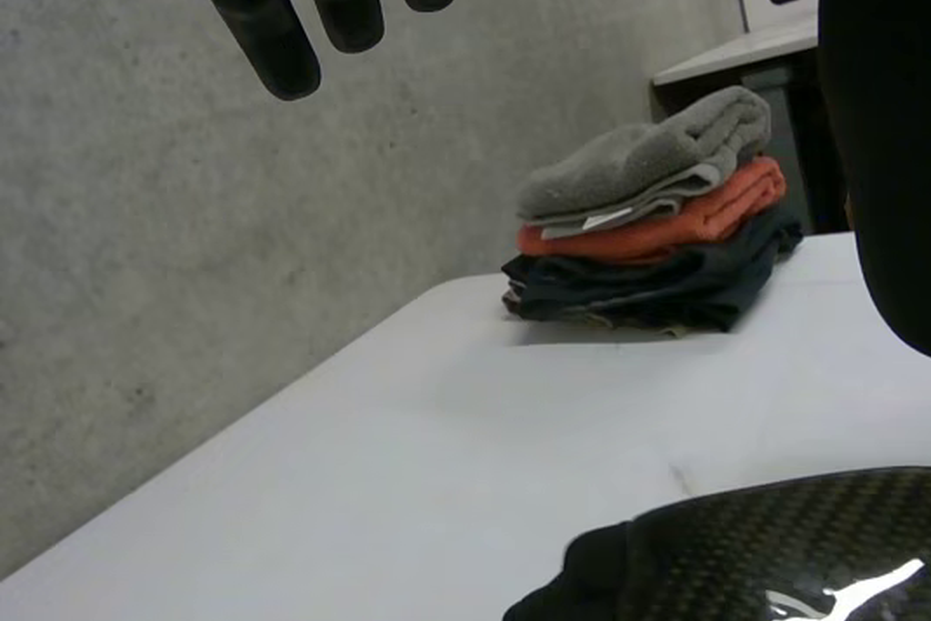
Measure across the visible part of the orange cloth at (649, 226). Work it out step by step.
Actual size ≈ 22.5 cm
Endpoints: (552, 255), (786, 186)
Size in pixels = √((786 − 552)² + (255 − 186)²) = 244 px
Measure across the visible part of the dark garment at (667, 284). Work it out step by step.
Actual size ≈ 23.8 cm
Endpoints: (517, 313), (773, 264)
Size in pixels = √((773 − 517)² + (313 − 264)²) = 261 px
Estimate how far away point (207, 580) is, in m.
0.446
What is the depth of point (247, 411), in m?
0.720
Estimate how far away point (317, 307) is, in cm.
81.2
